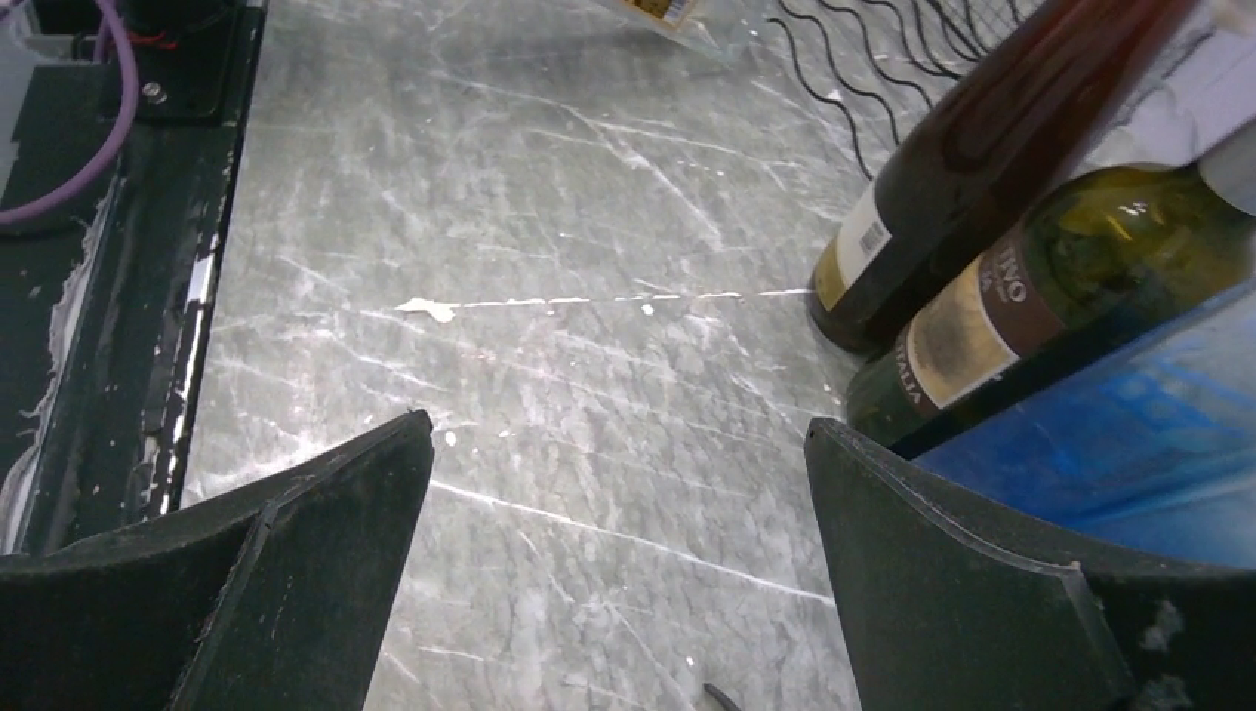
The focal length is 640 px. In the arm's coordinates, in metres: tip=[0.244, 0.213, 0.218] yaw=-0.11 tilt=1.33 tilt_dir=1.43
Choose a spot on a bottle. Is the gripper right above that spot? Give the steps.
Bottle: pixel (996, 144)
Where the gripper would land: (573, 565)
Error right in the image ≈ 0.163 m
Error up in the image ≈ 0.152 m
Image right, in the arm's axes = (cos(yaw), sin(yaw)) = (cos(-0.11), sin(-0.11)) = (0.994, -0.110)
Image up, in the arm's axes = (-sin(yaw), cos(yaw)) = (0.110, 0.994)
Move = error right * image right + error up * image up = 0.163 * (0.994, -0.110) + 0.152 * (0.110, 0.994) = (0.179, 0.133) m
New position = tip + move = (0.244, 0.213) + (0.179, 0.133) = (0.423, 0.346) m
Length of the move = sqrt(0.179^2 + 0.133^2) = 0.223 m
Lined up (within 0.02 m)? 0.223 >= 0.02, so no
